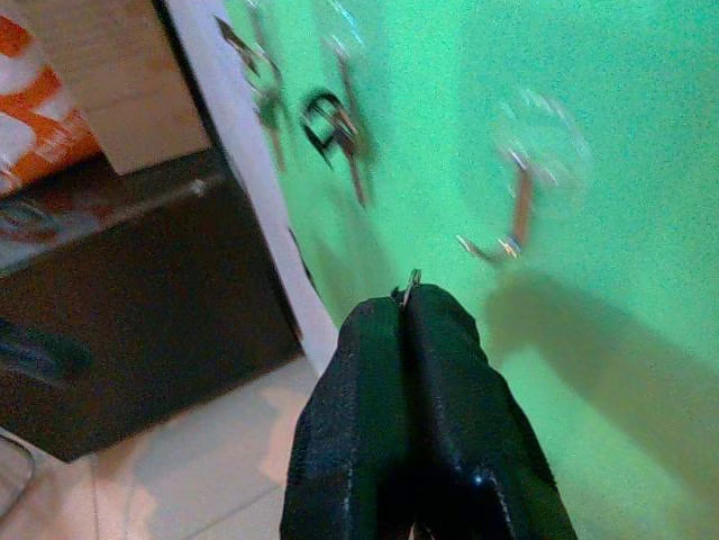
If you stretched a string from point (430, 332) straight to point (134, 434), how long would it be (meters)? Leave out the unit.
1.074
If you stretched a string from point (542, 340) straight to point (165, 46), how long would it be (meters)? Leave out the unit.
0.794
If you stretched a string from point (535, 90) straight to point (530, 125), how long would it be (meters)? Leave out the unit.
0.007
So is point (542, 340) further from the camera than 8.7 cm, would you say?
Yes
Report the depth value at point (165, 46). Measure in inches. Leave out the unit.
28.4
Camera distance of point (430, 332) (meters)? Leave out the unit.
0.077
